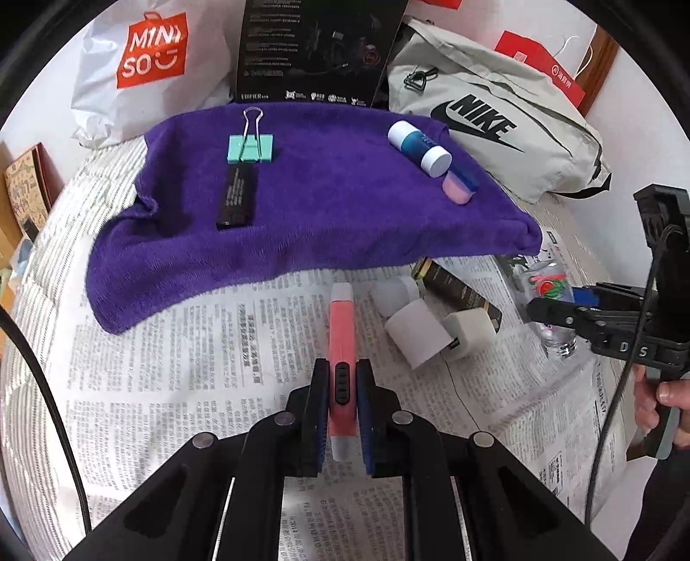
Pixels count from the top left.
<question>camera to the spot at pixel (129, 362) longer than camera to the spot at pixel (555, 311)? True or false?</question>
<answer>False.</answer>
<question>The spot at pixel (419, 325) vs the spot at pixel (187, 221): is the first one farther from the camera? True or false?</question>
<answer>False.</answer>
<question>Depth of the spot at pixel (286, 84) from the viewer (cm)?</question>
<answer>Along the camera's viewing axis, the spot at pixel (286, 84) is 27.8 centimetres out.</answer>
